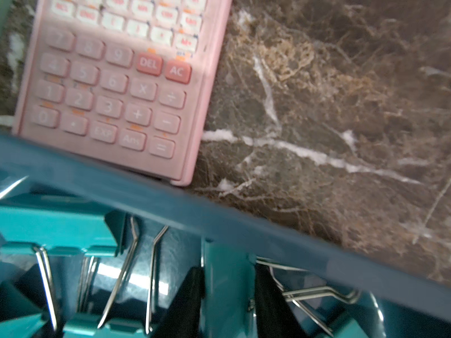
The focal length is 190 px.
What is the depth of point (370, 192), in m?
0.105
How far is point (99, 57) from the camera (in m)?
0.082
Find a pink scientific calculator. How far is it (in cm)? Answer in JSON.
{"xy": [121, 64], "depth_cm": 8.2}
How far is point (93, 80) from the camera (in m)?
0.082
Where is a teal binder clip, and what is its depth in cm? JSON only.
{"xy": [6, 315], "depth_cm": 8.9}
